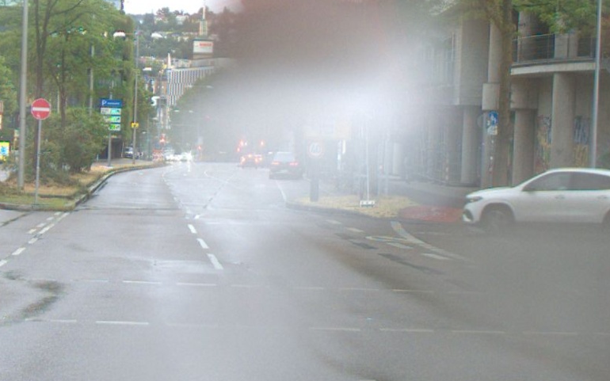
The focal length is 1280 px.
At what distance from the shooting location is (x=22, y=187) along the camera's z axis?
1726 inches

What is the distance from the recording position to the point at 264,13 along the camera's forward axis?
41761mm

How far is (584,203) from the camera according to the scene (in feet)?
98.2

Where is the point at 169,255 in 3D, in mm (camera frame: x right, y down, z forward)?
(-2174, 1000, 20458)

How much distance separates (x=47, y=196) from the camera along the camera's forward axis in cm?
4142

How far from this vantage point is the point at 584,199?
29.9 metres

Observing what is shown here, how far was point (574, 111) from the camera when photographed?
47.4 m

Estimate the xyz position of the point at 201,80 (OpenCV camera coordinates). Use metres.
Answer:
(-3.40, -3.44, 41.83)

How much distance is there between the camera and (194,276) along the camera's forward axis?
55.9ft

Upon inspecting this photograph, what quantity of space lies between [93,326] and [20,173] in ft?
108

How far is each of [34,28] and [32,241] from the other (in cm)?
2993

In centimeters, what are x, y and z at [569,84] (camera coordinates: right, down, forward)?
(945, -365, 4723)

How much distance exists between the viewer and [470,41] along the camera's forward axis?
6723 cm

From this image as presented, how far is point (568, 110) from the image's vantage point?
47285 mm
